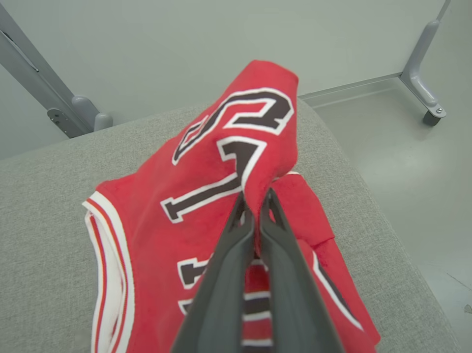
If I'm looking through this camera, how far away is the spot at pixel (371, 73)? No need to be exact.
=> I'd estimate 78 cm.
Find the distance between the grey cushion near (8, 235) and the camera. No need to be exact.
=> About 25 cm from the camera.
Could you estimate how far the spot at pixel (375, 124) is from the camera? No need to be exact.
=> Estimated at 78 cm.
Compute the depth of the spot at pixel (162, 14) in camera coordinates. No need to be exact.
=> Its depth is about 49 cm.
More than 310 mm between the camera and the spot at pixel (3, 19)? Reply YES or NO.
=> YES
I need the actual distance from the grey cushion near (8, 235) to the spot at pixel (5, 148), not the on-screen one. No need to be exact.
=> Roughly 53 cm in a straight line.
